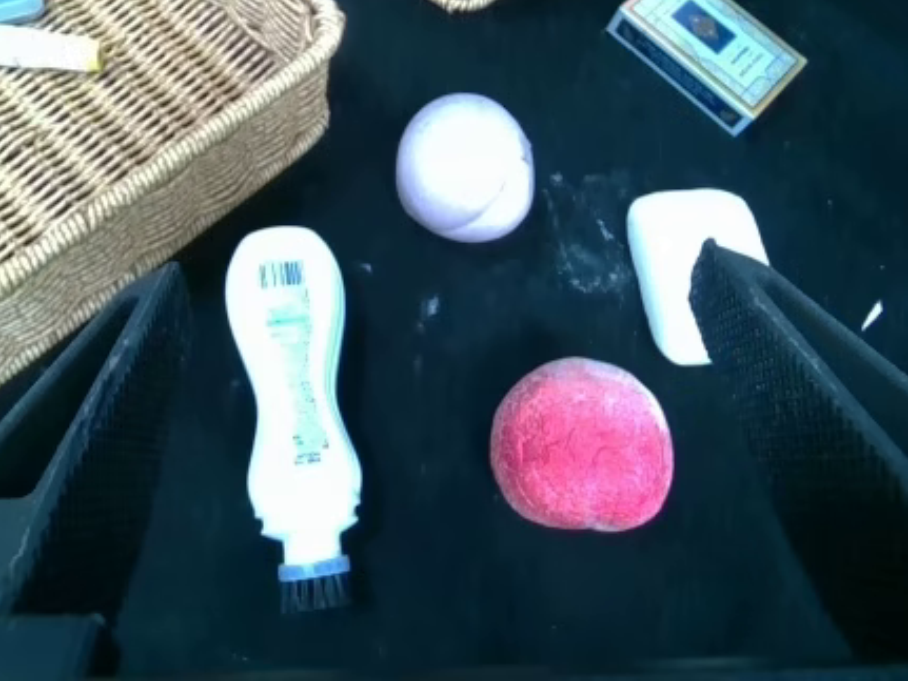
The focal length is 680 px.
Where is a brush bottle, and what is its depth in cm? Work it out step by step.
Position in the image: (295, 397)
Endpoints: (278, 226), (311, 579)
Size in pixels = √((311 - 278)² + (579 - 226)²) = 355 px
Physical size ≈ 13.7 cm
Distance from the camera = focal length · physical size / size in pixels = 680 · 13.7 / 355 = 26.2 cm
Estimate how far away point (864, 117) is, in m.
0.400
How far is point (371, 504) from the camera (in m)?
0.282
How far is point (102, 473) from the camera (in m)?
0.084
